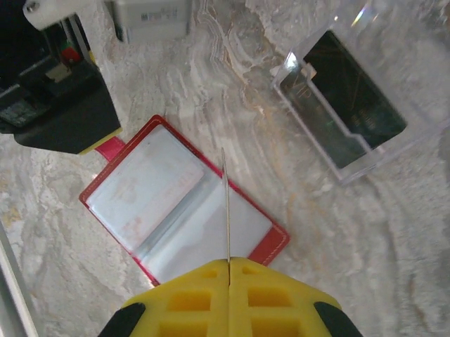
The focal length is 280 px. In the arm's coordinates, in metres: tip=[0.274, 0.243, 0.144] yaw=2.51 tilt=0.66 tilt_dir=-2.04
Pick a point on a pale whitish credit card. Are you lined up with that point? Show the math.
Pale whitish credit card: at (145, 186)
Where the gripper would land, going straight down: (247, 245)
Error right in the image ≈ -0.084 m
Error up in the image ≈ 0.050 m
Image right, in the arm's axes = (cos(yaw), sin(yaw)) = (cos(2.51), sin(2.51)) = (-0.807, 0.590)
Image up, in the arm's axes = (-sin(yaw), cos(yaw)) = (-0.590, -0.807)
Move = error right × image right + error up × image up = -0.084 × (-0.807, 0.590) + 0.050 × (-0.590, -0.807) = (0.038, -0.090) m
Goal = tip + move = (0.274, 0.243) + (0.038, -0.090) = (0.312, 0.153) m
Distance to move = √(0.038² + (-0.090)²) = 0.098 m
Lined up (within 0.02 m)? 0.098 ≥ 0.02, so no
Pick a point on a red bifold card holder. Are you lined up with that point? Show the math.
Red bifold card holder: at (157, 196)
Where the gripper would land, going straight down: (247, 245)
Error right in the image ≈ -0.074 m
Error up in the image ≈ 0.041 m
Image right, in the arm's axes = (cos(yaw), sin(yaw)) = (cos(2.51), sin(2.51)) = (-0.807, 0.590)
Image up, in the arm's axes = (-sin(yaw), cos(yaw)) = (-0.590, -0.807)
Move = error right × image right + error up × image up = -0.074 × (-0.807, 0.590) + 0.041 × (-0.590, -0.807) = (0.036, -0.077) m
Goal = tip + move = (0.274, 0.243) + (0.036, -0.077) = (0.310, 0.166) m
Distance to move = √(0.036² + (-0.077)²) = 0.085 m
Lined up (within 0.02 m)? 0.085 ≥ 0.02, so no
